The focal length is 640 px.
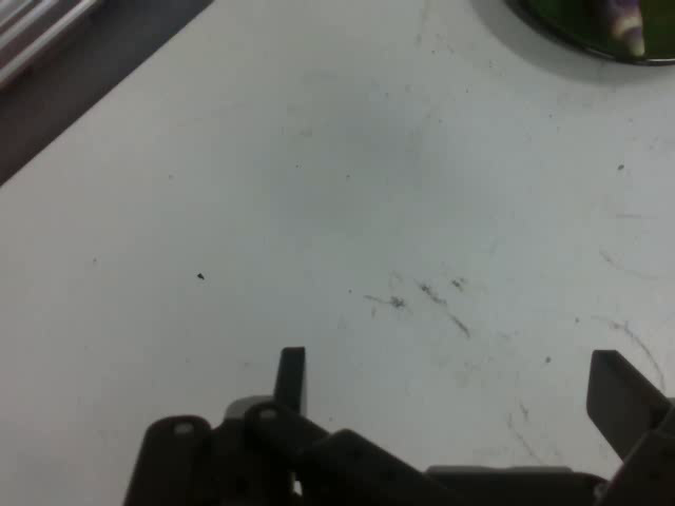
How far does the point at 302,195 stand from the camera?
1.495ft

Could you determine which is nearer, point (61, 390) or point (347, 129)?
point (61, 390)

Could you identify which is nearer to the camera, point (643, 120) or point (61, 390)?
point (61, 390)

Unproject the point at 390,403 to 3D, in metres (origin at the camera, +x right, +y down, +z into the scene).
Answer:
(0.035, 0.100, 0.422)

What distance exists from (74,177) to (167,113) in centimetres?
8.0

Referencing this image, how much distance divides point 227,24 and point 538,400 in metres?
0.356

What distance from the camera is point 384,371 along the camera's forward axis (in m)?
0.427

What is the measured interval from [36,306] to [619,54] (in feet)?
1.470

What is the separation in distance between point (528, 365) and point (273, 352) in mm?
172

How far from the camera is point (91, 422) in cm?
41.4

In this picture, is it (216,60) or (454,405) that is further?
(216,60)

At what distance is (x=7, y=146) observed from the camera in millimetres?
460

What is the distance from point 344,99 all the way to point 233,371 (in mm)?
214

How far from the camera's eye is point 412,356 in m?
0.430

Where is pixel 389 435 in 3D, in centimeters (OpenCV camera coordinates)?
(3.4, 12.0, 41.8)

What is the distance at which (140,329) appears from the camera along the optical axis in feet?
1.409

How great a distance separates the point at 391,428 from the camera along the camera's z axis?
16.48 inches

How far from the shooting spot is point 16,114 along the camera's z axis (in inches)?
18.31

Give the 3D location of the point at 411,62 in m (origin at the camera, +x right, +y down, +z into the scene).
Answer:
(0.056, -0.144, 0.486)

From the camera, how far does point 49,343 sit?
42.5cm

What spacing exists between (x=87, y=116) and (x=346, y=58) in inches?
7.69
